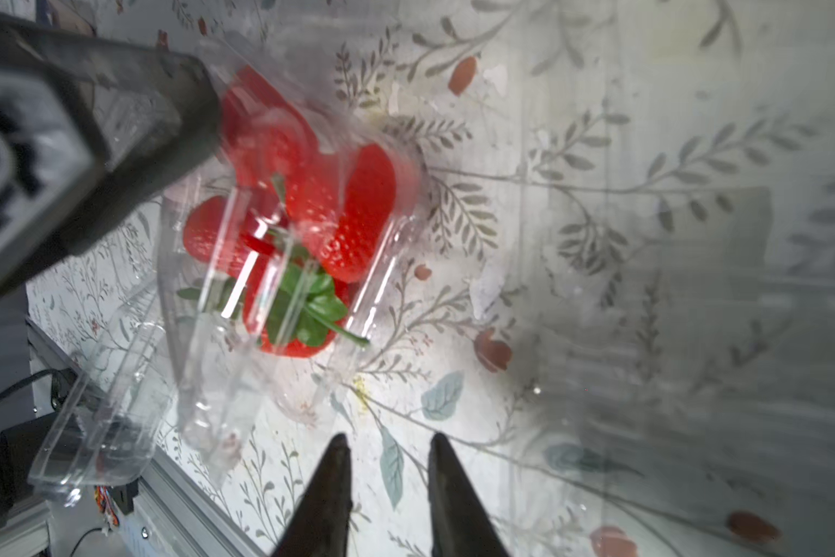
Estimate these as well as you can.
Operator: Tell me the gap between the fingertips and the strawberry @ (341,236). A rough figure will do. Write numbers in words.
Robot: Two inches
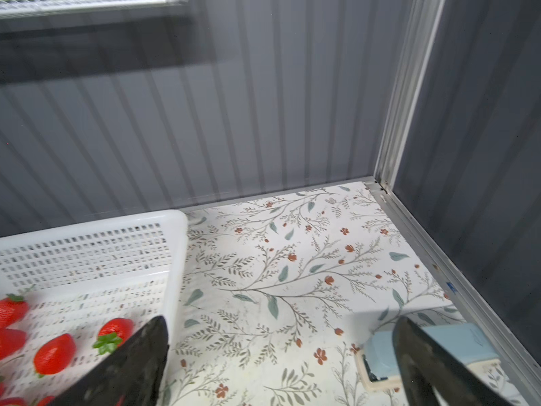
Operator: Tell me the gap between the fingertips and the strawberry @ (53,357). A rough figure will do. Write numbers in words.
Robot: Fifteen inches
